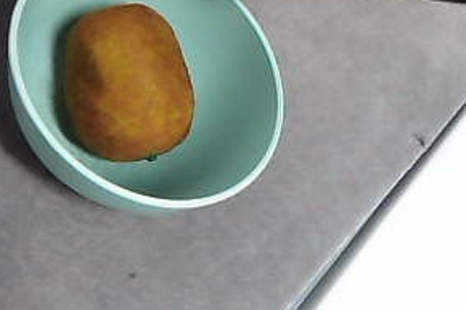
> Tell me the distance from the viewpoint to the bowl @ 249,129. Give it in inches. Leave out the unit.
13.3
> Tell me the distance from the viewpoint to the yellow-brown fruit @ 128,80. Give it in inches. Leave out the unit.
12.1
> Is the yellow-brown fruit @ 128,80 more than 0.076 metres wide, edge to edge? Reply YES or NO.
NO
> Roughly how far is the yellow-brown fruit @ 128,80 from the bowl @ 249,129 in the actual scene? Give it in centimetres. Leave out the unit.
6.2
